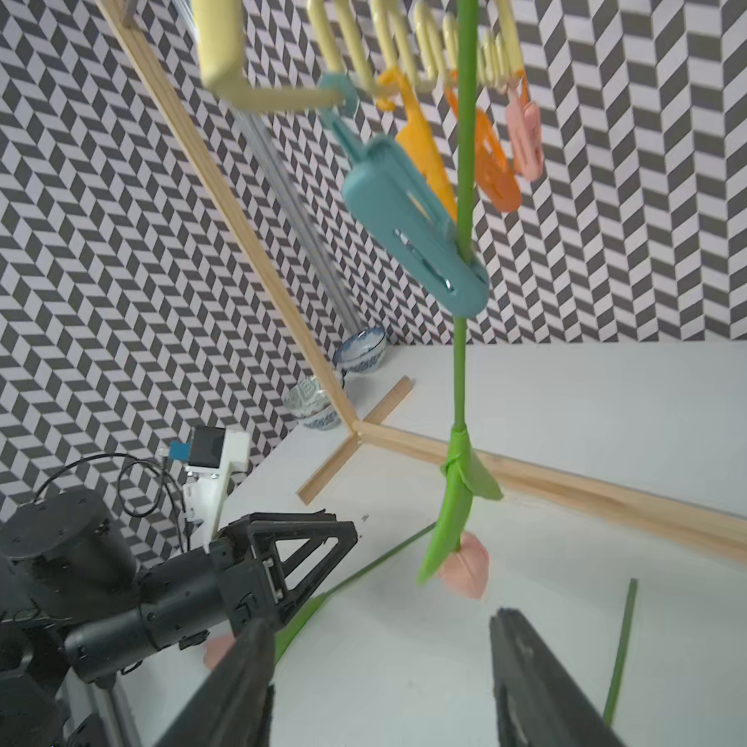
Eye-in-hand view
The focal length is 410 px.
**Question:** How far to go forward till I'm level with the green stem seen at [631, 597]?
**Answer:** 17.0cm

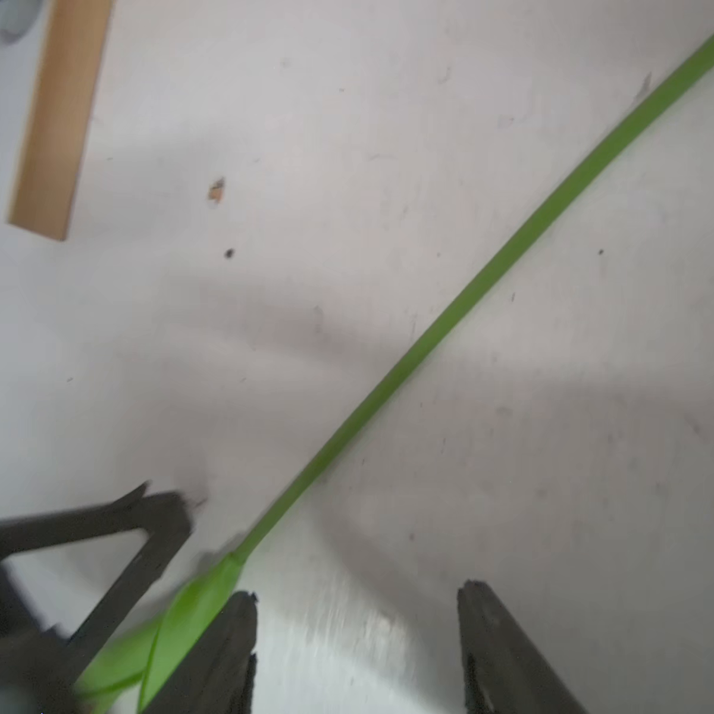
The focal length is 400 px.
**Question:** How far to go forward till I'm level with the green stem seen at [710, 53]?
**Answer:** 4.7cm

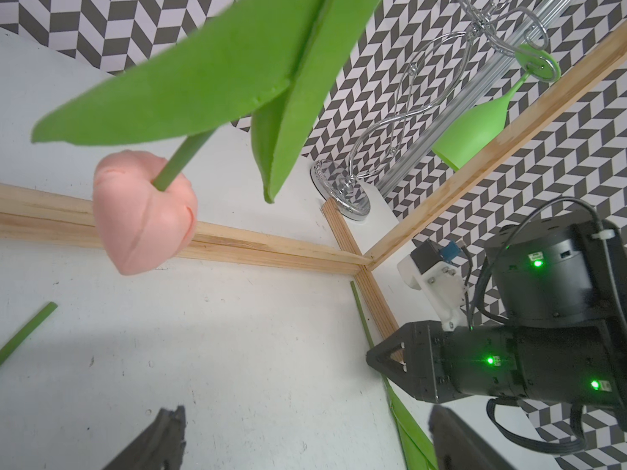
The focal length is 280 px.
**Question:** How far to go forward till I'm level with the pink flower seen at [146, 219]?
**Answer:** 3.5cm

